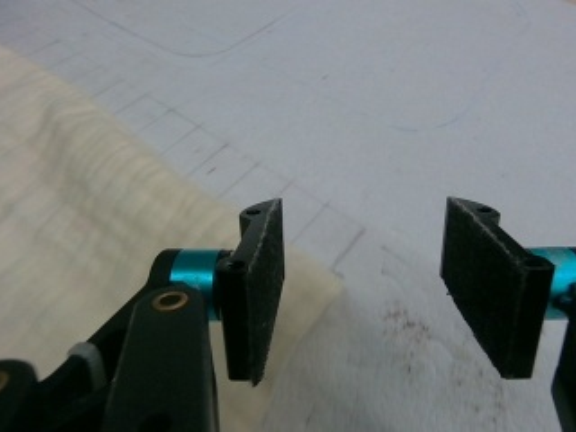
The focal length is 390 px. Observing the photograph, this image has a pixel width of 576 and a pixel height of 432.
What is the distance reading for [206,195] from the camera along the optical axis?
6.76 inches

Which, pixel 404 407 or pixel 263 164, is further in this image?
pixel 263 164

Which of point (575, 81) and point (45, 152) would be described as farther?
point (575, 81)

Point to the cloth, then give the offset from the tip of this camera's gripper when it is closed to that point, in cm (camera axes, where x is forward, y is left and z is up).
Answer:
(58, 216), offset (5.6, 11.2, 0.8)

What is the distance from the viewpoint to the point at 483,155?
0.183m

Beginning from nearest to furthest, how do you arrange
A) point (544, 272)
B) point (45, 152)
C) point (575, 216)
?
1. point (544, 272)
2. point (575, 216)
3. point (45, 152)

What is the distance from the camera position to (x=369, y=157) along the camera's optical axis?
184mm

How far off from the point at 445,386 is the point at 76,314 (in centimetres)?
12.9

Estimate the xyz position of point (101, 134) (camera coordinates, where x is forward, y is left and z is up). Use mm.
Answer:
(194, 88, 39)

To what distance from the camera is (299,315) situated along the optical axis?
140 mm

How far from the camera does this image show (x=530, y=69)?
0.223m

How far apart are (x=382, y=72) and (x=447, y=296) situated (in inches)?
5.40

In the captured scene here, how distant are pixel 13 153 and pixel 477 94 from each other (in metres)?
0.235

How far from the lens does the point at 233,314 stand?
7.3 centimetres

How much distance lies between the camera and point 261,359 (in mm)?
79

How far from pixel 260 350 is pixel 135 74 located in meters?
0.193

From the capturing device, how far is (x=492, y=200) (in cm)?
16.8

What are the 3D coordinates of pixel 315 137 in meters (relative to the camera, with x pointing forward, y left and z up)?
(0.191, -0.014, 0.038)
